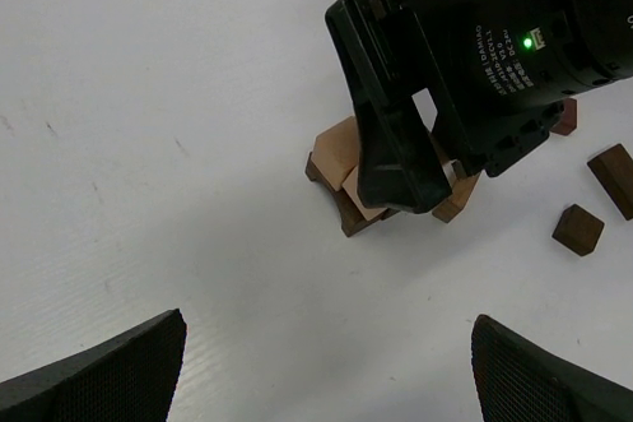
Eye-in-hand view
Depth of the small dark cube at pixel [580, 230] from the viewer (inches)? About 15.2 in from the camera.
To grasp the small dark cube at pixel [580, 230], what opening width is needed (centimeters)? 3.3 cm
